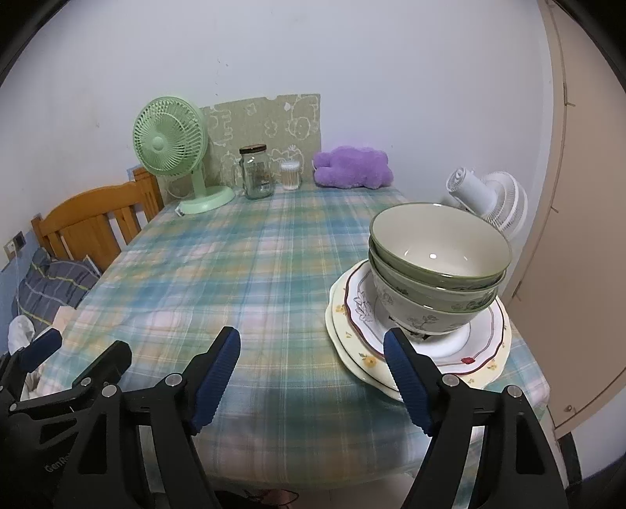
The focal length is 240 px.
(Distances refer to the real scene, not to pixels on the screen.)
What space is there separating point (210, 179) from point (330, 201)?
1.351ft

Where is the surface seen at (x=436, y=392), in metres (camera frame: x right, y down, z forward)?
(0.043, 0.043, 0.067)

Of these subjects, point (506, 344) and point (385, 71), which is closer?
point (506, 344)

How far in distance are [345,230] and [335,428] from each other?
348 mm

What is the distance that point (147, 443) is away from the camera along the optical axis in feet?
0.478

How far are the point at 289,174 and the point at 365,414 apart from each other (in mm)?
603

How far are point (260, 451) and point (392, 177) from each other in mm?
702

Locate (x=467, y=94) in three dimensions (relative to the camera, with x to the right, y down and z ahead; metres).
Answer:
(0.535, -0.595, 0.529)

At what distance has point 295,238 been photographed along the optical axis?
1.430 ft

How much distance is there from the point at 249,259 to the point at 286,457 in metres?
0.299

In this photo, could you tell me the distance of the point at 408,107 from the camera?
23.03 inches

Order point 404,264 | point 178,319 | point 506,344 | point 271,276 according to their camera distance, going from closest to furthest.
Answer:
point 404,264 < point 506,344 < point 178,319 < point 271,276

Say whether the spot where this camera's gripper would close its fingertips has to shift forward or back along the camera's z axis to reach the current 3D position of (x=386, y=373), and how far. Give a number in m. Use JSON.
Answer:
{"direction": "forward", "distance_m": 0.046}

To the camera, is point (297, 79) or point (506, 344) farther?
point (297, 79)

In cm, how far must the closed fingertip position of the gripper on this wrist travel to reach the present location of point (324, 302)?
17.4

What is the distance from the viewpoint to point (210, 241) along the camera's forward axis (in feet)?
1.454

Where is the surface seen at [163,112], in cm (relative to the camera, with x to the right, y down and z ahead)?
(-32.7, -34.5, 37.5)

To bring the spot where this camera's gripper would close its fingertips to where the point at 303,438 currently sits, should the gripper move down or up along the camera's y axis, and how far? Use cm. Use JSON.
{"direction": "down", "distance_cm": 10.8}

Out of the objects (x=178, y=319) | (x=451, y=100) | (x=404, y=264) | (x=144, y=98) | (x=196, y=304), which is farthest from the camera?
(x=451, y=100)

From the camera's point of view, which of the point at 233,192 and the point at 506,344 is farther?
the point at 233,192

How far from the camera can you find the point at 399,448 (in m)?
0.152

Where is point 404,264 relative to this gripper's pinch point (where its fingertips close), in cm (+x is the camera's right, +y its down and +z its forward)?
(6.1, -3.9, 2.4)

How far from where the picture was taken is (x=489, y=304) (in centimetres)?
14.8

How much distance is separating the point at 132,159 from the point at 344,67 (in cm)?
75.0

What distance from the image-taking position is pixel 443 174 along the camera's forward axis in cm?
72.0

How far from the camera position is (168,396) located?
6.2cm

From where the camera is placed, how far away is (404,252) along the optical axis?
0.722ft
